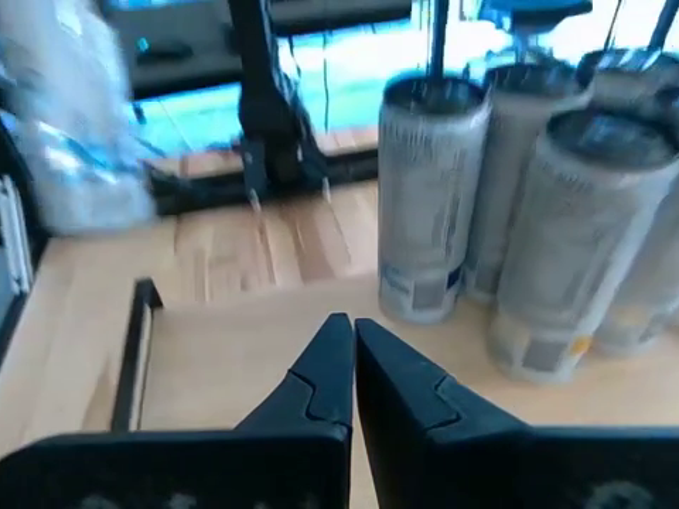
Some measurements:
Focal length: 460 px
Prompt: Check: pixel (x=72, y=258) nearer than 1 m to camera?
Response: Yes

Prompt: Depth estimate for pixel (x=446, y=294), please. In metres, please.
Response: It's roughly 0.312 m from the lens.

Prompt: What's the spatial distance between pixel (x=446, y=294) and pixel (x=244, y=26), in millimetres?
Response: Just about 411 mm.

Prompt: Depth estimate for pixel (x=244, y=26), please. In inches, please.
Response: Maybe 20.9 in.

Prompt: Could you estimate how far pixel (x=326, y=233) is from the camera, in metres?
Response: Around 0.634 m.

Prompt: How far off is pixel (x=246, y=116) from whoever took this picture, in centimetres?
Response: Maybe 60.3 cm.

